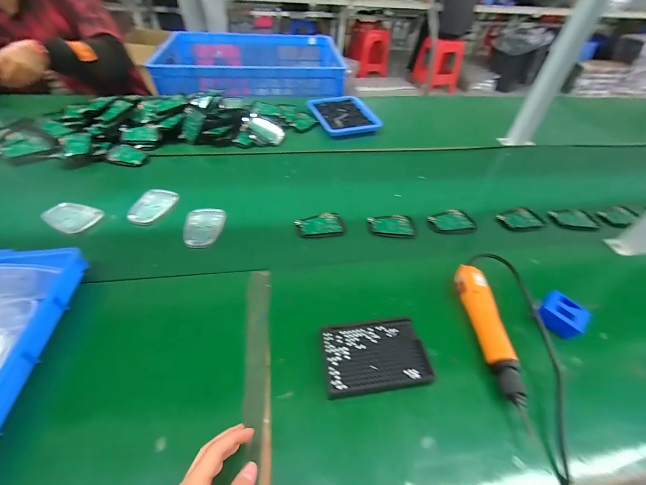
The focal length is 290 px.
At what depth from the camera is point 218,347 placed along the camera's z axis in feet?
1.89

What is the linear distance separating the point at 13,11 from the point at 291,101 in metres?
0.88

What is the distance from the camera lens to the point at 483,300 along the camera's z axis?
43.9 centimetres

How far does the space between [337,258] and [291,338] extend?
0.728ft

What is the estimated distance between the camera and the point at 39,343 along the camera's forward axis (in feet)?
1.26

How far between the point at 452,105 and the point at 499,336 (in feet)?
2.76

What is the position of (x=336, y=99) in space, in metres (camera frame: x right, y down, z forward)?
(0.046, -0.492, 1.004)

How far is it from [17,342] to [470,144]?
115.8 centimetres

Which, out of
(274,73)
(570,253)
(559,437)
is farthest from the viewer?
(274,73)

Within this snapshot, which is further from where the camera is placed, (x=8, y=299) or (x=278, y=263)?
(x=278, y=263)

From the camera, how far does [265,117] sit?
854 mm

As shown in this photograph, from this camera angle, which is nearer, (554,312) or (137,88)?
(554,312)

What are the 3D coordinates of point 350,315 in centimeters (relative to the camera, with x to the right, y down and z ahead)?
(6.8, 18.1, 72.6)

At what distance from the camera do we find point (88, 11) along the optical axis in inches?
36.48

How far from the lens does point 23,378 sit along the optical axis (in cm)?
35.8

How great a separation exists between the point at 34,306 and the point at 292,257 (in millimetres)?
444

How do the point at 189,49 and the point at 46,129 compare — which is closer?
the point at 46,129

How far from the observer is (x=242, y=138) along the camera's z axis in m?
0.81

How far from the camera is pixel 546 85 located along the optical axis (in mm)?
771

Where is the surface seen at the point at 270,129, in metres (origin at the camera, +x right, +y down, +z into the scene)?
(-0.147, -0.318, 0.818)

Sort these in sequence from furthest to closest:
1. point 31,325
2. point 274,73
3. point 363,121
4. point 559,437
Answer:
point 274,73
point 363,121
point 31,325
point 559,437

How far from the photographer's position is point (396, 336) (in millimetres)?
415

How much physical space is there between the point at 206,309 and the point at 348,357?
1.018 feet
